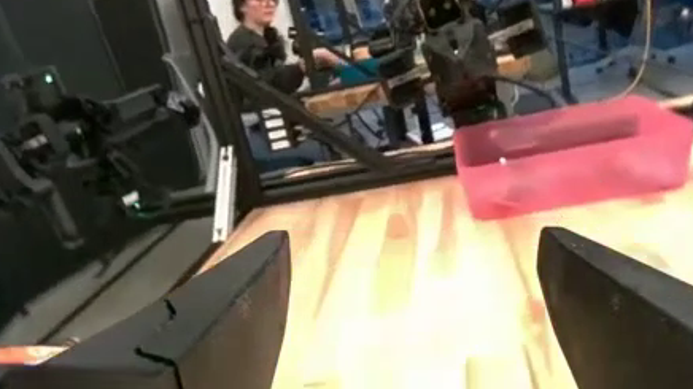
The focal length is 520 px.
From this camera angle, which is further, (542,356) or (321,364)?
(321,364)

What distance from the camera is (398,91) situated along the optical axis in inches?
23.10

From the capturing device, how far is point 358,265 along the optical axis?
1.850ft

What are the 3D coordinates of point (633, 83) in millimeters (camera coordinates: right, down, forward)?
(2364, -914, 4061)

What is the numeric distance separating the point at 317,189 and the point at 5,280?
251.0 cm

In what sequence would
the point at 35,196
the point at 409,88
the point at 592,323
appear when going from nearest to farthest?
the point at 592,323 < the point at 409,88 < the point at 35,196

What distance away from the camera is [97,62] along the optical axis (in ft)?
11.586

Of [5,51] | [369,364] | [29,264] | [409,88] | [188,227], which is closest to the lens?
[369,364]

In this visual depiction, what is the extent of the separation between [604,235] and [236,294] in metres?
0.488

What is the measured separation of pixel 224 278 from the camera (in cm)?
8.4

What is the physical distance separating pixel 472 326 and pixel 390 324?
72 mm

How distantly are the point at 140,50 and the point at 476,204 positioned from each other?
3.476 m

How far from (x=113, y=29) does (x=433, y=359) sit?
3.755 metres

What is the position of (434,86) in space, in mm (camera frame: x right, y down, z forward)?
(102, -124, 584)

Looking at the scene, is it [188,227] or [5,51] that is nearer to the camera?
[188,227]

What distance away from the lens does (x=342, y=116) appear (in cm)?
184.3

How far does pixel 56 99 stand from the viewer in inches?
31.75

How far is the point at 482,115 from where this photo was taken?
72.1 centimetres

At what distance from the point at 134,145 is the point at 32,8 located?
2.843 metres

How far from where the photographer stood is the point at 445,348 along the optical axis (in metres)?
0.398

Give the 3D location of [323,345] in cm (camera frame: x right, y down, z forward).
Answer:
(-1.9, 12.7, 44.4)

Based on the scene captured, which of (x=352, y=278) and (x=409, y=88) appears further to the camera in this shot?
(x=409, y=88)

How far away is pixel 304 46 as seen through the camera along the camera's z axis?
207.6cm
